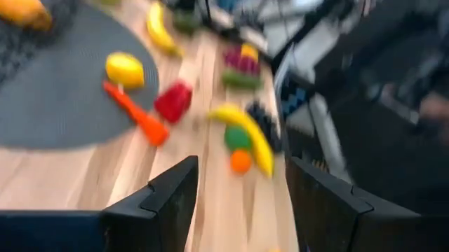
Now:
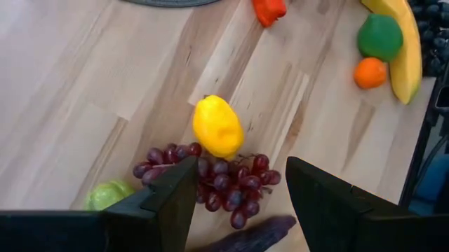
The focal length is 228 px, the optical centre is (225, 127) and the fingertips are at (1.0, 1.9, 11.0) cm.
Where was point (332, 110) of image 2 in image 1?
[225, 195]
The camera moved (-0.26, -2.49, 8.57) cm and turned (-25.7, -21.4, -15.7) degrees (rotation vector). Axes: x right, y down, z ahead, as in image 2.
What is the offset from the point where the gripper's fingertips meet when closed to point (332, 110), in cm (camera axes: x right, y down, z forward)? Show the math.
In image 1: (225, 195)
Lens distortion: small
Without the rotation = (225, 195) rotated by (25.7, 21.4, 15.7) degrees = (308, 101)
Disparity in x = 308 - 332 = -24 px
Pixels from centre = 308 - 225 = 83 px
Depth = (focal length · move right - pixels from centre · move ahead) / disparity = (228 · (-0.26) - 83 · 8.57) / (-24) = (-59.28 - 711.31) / (-24) = -770.59 / (-24) = 32.1 cm
Right of the camera = (x - centre x) · depth / focal length = (332 - 225) · 32.1 / 228 = 15.1 cm
Down from the camera = (y - centre y) · depth / focal length = (110 - 127) · 32.1 / 228 = -2.4 cm
From the fingertips = (right, down, depth) - fingertips = (15.1, -2.4, 32.1) - (1.0, 1.9, 11.0) = (14.1, -4.3, 21.1) cm
Between the fingers? no
